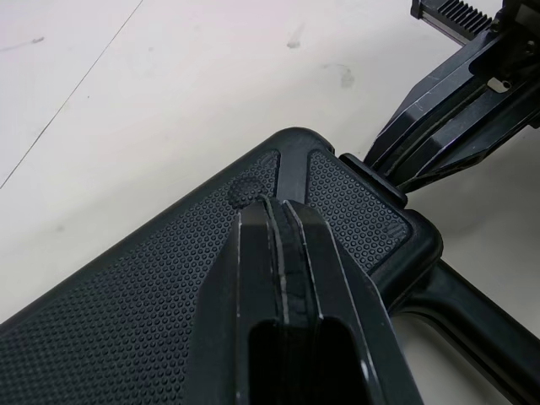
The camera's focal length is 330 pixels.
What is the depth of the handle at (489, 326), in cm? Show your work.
Real size ≈ 1.8 cm
Endpoints: (466, 357), (502, 310)
Size in the image = √((502 - 466)² + (357 - 310)²) = 59 px
Distance = focal length · real size / size in the image = 330 · 1.8 / 59 = 10.1 cm
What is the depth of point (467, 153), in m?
0.109
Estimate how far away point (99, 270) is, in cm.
10.6
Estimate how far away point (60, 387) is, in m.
0.089
